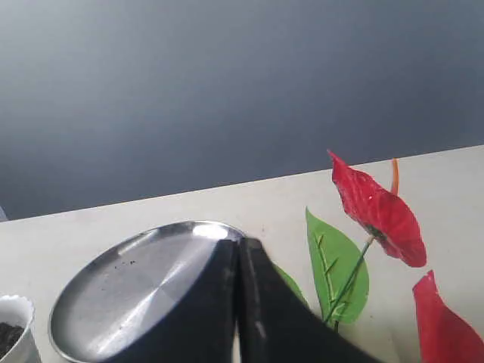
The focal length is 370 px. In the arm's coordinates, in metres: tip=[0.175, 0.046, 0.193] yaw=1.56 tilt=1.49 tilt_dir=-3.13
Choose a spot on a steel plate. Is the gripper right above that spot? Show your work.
Steel plate: pixel (129, 287)
Spot straight below the gripper: below the image
Offset right in the image ≈ -0.192 m
Offset up in the image ≈ 0.264 m
Image right, in the arm's axes = (cos(yaw), sin(yaw)) = (cos(1.56), sin(1.56)) = (0.011, 1.000)
Image up, in the arm's axes = (-sin(yaw), cos(yaw)) = (-1.000, 0.011)
Move = offset right · image right + offset up · image up = -0.192 · (0.011, 1.000) + 0.264 · (-1.000, 0.011) = (-0.266, -0.189) m
Target = tip + move = (0.175, 0.046) + (-0.266, -0.189) = (-0.091, -0.143) m
Distance to move = √((-0.266)² + (-0.189)²) = 0.326 m
Lined up (within 0.02 m)? 0.326 ≥ 0.02, so no
